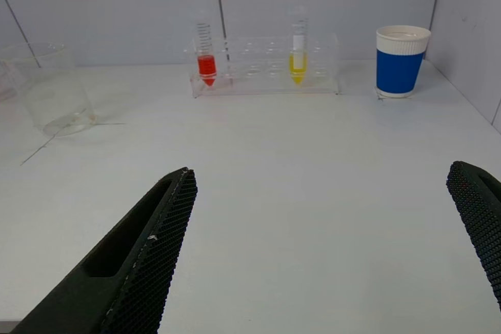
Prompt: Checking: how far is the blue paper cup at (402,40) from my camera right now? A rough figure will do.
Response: 18 in.

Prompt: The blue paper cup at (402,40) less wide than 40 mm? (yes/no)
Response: no

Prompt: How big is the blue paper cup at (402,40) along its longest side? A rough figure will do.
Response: around 4 in

